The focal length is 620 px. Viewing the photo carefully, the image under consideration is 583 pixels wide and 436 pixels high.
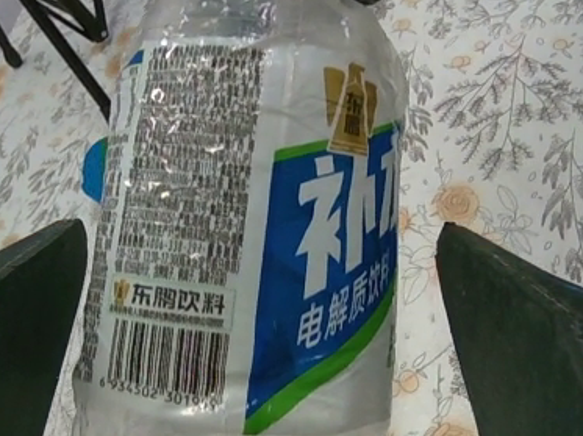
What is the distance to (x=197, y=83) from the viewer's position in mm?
111

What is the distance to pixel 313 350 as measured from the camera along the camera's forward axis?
0.364 ft

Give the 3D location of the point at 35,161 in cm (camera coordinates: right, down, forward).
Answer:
(-26.2, -5.7, 61.3)

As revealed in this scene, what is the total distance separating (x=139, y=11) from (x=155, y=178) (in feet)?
2.04

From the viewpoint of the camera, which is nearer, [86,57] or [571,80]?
[571,80]

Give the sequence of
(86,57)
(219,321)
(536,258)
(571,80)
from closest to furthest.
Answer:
(219,321)
(536,258)
(571,80)
(86,57)

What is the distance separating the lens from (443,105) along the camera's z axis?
0.44 meters

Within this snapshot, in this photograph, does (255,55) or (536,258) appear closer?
(255,55)

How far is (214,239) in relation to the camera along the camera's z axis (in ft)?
0.35

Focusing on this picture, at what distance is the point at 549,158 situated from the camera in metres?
0.39

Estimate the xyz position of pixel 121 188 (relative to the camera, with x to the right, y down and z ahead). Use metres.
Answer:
(-0.032, -0.006, 0.114)

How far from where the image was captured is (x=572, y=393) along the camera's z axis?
0.09 m

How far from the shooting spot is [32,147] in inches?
24.78

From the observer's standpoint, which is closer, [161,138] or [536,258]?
[161,138]

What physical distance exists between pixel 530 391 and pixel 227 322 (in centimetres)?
5.0

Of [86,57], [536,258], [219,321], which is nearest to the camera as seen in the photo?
[219,321]

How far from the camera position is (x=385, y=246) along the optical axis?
0.12 metres

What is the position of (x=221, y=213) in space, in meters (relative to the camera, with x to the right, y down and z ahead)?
(-0.012, -0.001, 0.108)

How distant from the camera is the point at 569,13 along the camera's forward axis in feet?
1.41

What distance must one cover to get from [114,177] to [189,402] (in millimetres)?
44

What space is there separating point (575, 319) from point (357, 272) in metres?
0.04

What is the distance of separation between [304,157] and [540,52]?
373mm

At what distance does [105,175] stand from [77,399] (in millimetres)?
43
